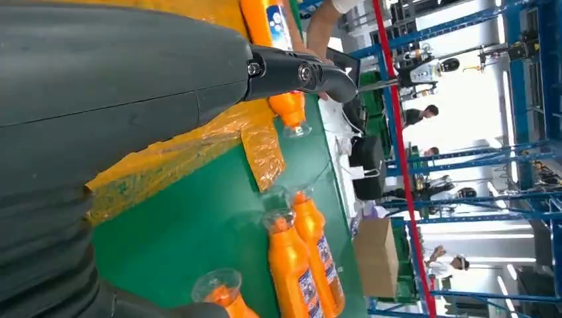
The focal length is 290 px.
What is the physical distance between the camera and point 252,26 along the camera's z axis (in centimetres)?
51.4

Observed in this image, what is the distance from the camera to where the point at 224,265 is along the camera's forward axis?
15.67 inches

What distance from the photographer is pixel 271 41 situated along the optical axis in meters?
0.51

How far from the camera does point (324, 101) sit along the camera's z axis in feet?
2.92

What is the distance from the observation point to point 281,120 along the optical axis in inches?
24.14

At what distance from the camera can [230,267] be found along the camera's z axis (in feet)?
1.34
